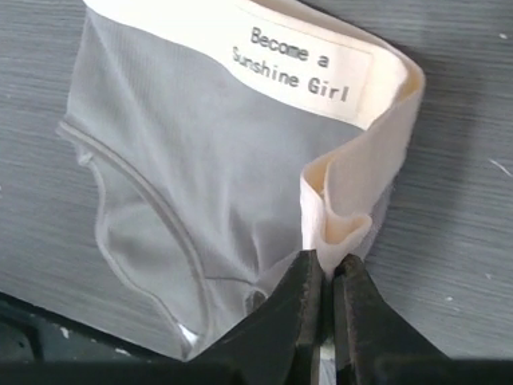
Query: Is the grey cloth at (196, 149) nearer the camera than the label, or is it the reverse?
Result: the label
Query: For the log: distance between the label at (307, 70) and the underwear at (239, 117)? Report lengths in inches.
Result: 2.0 in
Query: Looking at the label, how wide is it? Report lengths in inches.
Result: 1.2 in
